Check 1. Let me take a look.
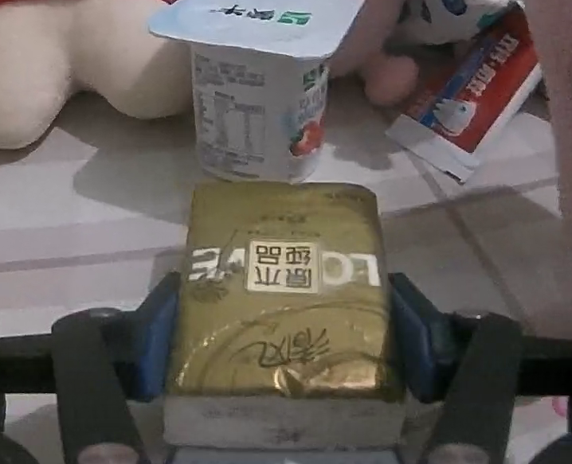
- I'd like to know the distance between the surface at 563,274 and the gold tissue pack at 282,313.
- 113 millimeters
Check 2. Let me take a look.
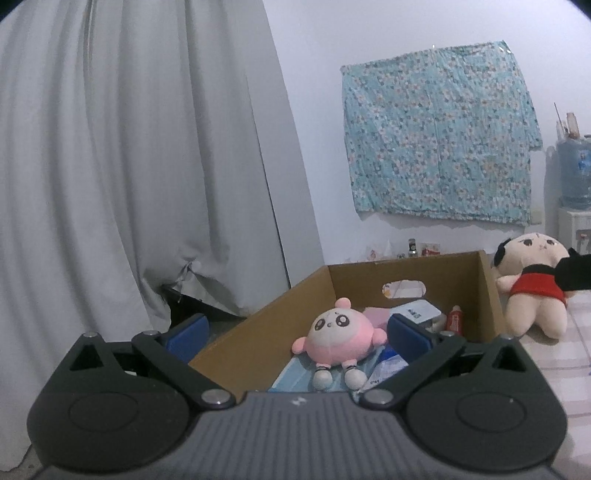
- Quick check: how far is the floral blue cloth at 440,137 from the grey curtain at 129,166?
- 1783 millimeters
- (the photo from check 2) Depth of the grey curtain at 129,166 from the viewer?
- 1120 millimeters
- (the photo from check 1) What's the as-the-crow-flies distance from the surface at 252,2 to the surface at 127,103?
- 68 millimeters
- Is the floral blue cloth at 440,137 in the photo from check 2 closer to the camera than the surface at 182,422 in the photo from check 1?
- Nope
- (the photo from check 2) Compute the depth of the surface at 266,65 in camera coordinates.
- 1383 millimeters
